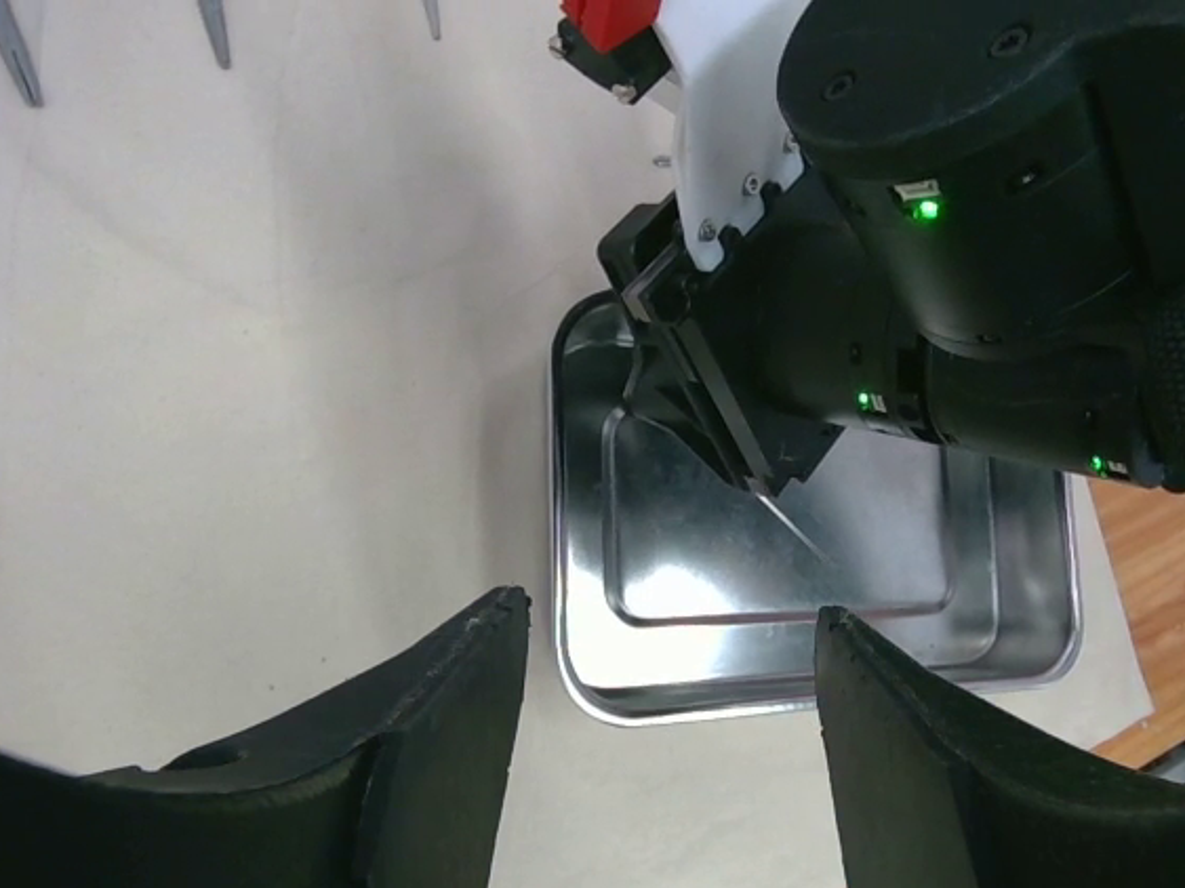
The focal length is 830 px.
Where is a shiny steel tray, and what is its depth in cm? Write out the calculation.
Location: (693, 583)
Edge pixels: (554, 514), (1068, 505)
Size in pixels = √((1068 - 554)² + (514 - 505)²) = 514 px
Actual size ≈ 23.0 cm
Depth = focal length × actual size / size in pixels = 830 × 23.0 / 514 = 37.1 cm
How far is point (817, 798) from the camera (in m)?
0.358
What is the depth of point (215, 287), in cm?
29.5
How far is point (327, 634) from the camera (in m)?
0.296
